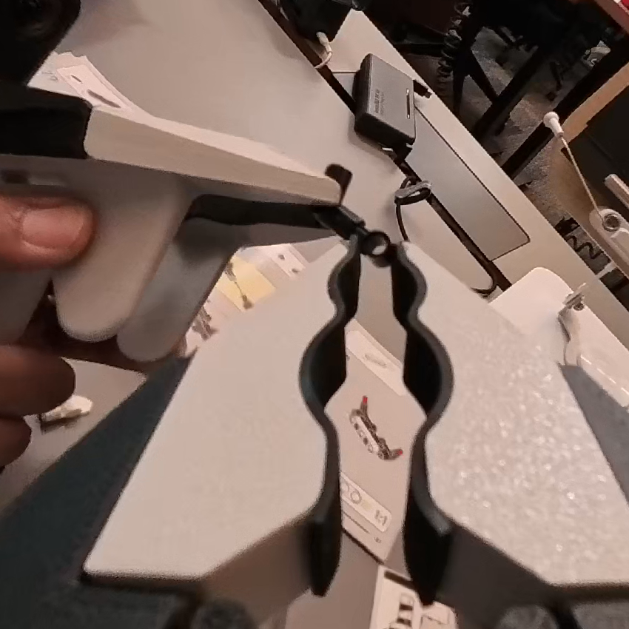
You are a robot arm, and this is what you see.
Of the spot at pixel 64,80 and the spot at pixel 300,11, the more distant from the viewpoint is the spot at pixel 300,11.
The spot at pixel 605,314 is farther from the camera than the spot at pixel 382,562 by 272 millimeters.
As the crow flies, the spot at pixel 494,547 to the spot at pixel 300,11 is 636 millimeters.
Measured from the camera, the spot at pixel 494,547 is 66 millimeters away.
The camera is separated from the spot at pixel 481,626 by 74 millimeters.
